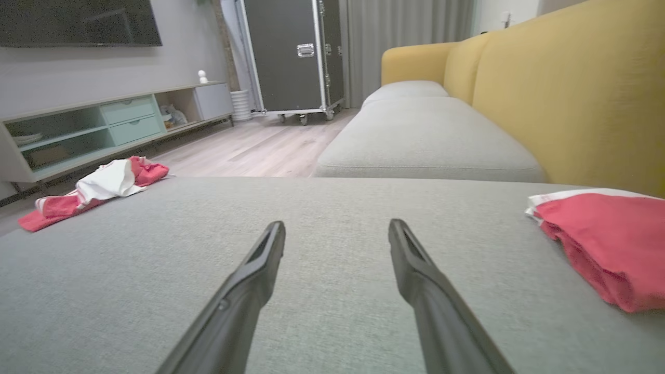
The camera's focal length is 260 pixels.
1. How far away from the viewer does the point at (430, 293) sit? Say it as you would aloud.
Three inches.
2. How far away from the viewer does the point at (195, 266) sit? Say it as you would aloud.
Eleven inches.
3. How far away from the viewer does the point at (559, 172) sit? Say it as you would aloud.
Twenty-two inches.
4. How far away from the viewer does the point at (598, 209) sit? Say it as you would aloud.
Nine inches.
